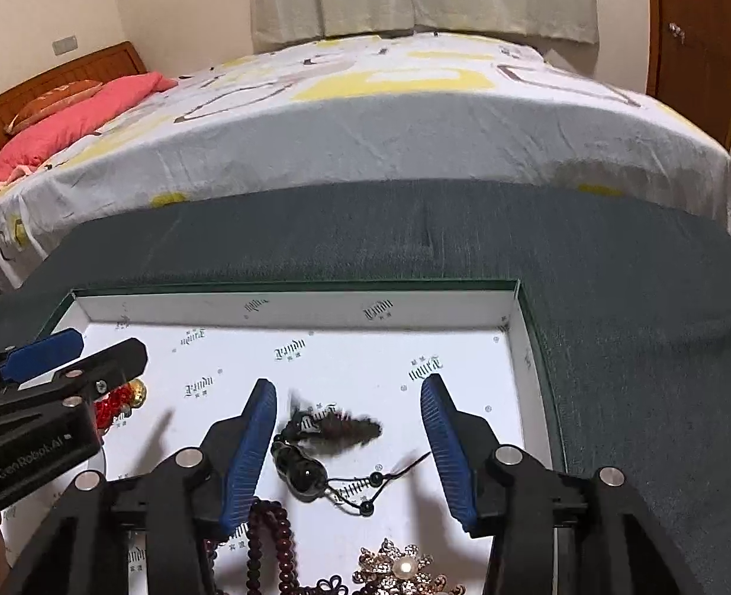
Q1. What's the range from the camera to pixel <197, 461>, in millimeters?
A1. 72 mm

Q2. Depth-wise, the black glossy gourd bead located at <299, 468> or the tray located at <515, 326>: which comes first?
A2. the black glossy gourd bead

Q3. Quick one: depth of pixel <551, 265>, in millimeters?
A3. 246 mm

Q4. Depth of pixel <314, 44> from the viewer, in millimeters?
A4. 1345 mm

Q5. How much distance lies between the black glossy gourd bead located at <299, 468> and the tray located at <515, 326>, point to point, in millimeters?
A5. 129 mm

